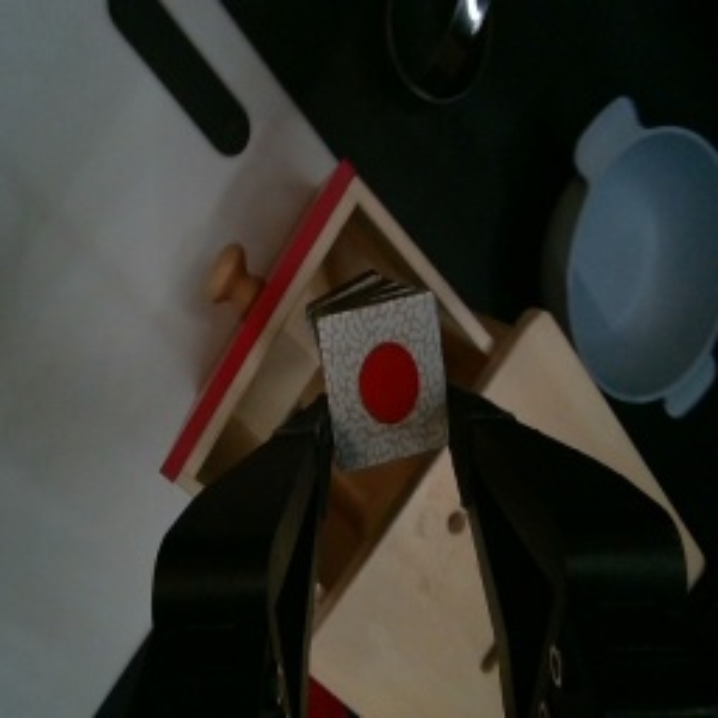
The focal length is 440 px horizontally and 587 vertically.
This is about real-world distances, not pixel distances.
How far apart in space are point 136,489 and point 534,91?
1.121 feet

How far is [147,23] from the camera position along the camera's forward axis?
0.793 ft

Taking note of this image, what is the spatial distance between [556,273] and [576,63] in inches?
4.66

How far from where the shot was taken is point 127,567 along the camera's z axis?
0.291 meters

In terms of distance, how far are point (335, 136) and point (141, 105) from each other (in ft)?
0.371

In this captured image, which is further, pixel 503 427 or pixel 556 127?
pixel 556 127

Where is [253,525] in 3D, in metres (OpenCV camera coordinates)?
(-0.019, 0.022, 0.078)

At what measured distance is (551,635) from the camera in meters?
0.079

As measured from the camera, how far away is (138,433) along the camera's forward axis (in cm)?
27.6

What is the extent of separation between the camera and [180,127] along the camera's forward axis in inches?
10.02

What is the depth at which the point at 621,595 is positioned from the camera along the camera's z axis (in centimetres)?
7.1

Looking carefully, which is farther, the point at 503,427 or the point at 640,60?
the point at 640,60

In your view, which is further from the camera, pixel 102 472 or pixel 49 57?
pixel 102 472

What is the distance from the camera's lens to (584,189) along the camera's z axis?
0.981ft

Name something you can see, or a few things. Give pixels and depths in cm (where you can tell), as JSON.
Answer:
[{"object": "blue-grey bowl", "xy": [640, 239], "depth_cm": 35.4}, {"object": "pale wooden box", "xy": [422, 537]}]

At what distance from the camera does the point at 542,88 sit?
31.3cm

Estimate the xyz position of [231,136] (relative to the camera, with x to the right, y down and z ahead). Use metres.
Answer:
(-0.079, -0.101, 0.263)

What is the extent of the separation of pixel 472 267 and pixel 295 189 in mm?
134
